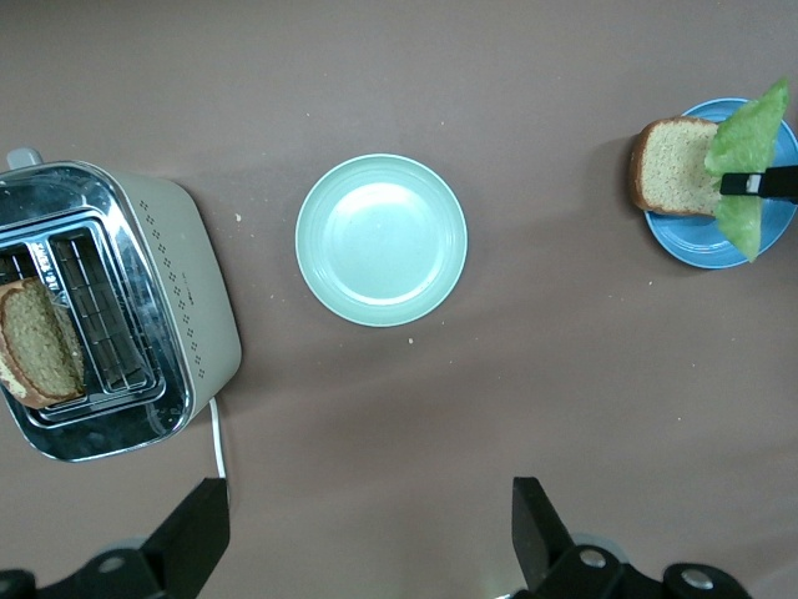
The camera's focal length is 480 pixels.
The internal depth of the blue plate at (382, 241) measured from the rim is 1.6 centimeters.
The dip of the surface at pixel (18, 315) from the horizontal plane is 88 deg.
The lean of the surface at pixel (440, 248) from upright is 73 deg.
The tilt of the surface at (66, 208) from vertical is 88 deg.
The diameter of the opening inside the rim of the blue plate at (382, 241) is 18.6 centimeters.
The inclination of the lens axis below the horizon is 81 deg.
